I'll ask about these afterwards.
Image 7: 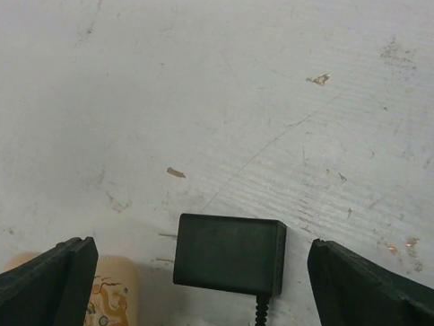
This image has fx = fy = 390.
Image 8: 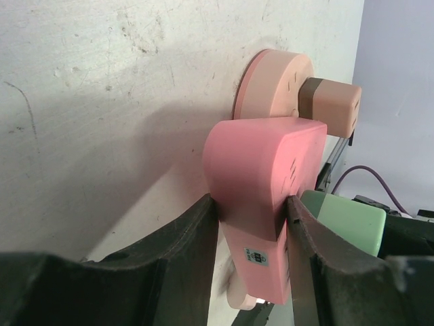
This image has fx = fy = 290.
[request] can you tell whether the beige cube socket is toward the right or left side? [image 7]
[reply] left
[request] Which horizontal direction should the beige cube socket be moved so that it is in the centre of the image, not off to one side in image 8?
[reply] left
